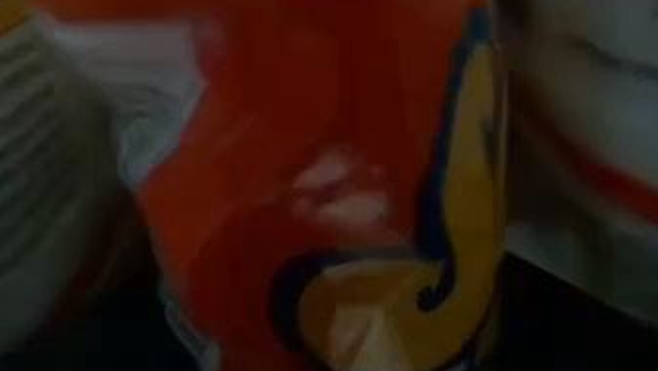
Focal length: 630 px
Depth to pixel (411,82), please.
2.9 inches
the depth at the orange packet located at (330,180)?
2.8 inches
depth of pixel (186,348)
2.9 inches
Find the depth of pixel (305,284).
2.8 inches
